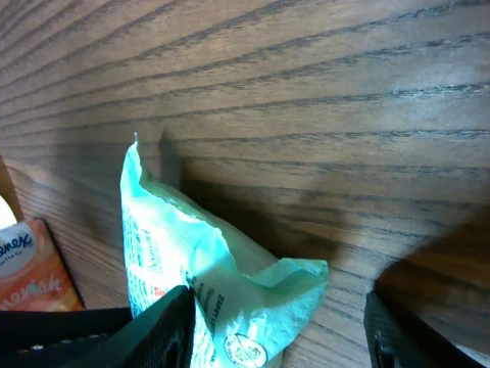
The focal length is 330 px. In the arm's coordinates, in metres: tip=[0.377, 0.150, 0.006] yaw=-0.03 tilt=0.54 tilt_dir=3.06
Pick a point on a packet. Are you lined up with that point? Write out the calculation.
Packet: at (259, 292)
Spot straight below the gripper: (282, 304)
Gap right in the image ≈ -0.002 m
Gap up in the image ≈ 0.009 m
Image right, in the arm's axes = (cos(yaw), sin(yaw)) = (cos(-0.03), sin(-0.03)) = (1.000, -0.030)
Image up, in the arm's axes = (-sin(yaw), cos(yaw)) = (0.030, 1.000)
Move = gap right * image right + gap up * image up = -0.002 * (1.000, -0.030) + 0.009 * (0.030, 1.000) = (-0.002, 0.009) m
Target = tip + move = (0.377, 0.150) + (-0.002, 0.009) = (0.375, 0.159) m
Length of the move = sqrt((-0.002)^2 + 0.009^2) = 0.009 m
Lined up (within 0.02 m)? 0.009 < 0.02, so yes
